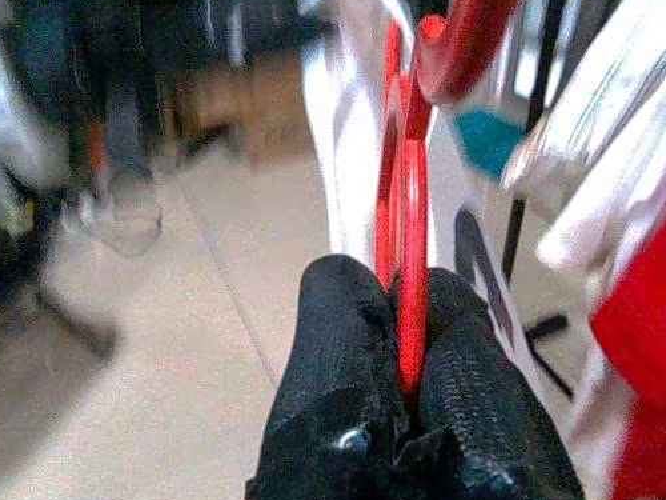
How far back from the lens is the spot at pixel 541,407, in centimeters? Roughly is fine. 7 cm
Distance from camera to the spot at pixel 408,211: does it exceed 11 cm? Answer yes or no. no
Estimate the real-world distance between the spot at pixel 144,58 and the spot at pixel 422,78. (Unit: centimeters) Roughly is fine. 13 cm
